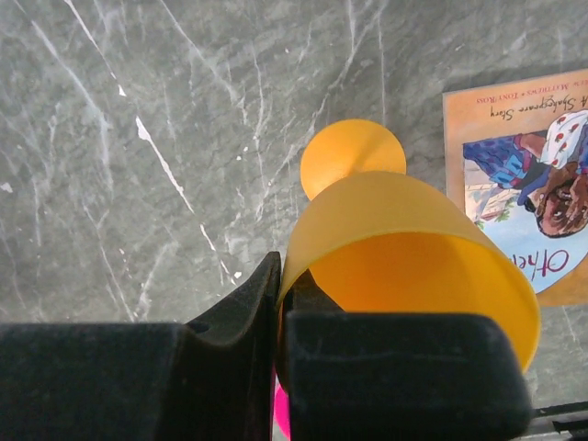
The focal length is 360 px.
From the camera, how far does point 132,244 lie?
37.6cm

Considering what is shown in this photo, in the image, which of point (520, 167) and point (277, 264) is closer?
point (277, 264)

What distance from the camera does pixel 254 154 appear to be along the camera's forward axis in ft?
1.04

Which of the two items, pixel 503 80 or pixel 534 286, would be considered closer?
pixel 503 80

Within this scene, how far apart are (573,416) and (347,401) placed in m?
0.49

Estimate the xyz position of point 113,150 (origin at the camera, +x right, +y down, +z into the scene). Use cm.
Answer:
(-17.6, -6.4, 33.7)

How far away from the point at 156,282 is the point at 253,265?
0.12m

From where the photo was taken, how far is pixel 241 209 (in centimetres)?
34.0

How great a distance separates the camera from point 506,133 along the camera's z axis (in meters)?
0.27

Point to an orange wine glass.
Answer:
(404, 239)

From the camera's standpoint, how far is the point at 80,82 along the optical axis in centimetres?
31.6

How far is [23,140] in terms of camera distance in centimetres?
34.9

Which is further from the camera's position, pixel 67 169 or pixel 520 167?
pixel 67 169

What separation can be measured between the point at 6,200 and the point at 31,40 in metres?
0.17

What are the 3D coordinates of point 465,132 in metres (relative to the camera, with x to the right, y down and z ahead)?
(0.125, -0.065, 0.273)

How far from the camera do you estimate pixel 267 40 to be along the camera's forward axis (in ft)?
0.92

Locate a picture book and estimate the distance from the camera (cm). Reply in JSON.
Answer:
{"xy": [528, 184], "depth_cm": 28.2}

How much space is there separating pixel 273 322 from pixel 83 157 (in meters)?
0.35

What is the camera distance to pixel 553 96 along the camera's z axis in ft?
0.84
